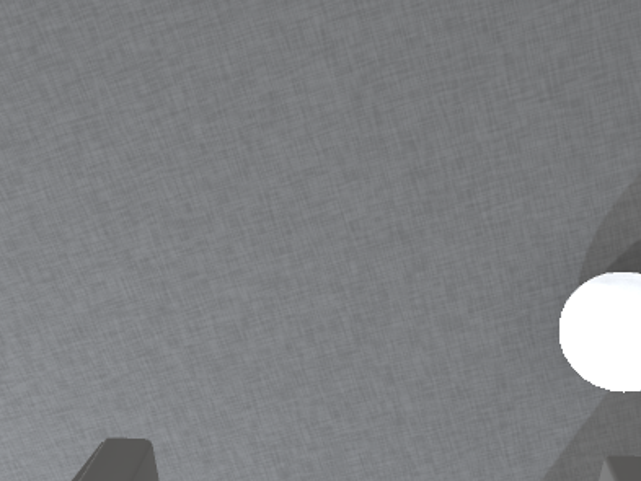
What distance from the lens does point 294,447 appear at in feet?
1.296

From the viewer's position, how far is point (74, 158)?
14.95 inches

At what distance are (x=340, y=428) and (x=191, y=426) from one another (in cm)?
10.0

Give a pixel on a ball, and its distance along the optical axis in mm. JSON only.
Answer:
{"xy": [623, 331], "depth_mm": 290}

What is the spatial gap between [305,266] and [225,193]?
6.5cm

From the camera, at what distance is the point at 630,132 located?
333 millimetres

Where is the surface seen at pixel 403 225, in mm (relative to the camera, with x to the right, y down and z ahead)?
(50, -8, 360)

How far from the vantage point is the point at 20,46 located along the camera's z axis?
372 mm

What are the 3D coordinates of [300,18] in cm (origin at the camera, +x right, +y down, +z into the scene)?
(-1.0, -12.3, 34.8)

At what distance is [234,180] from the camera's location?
1.210 ft

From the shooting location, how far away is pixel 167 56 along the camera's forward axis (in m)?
0.362

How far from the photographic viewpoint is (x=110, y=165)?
37.7 cm

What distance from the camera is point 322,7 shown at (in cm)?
34.5
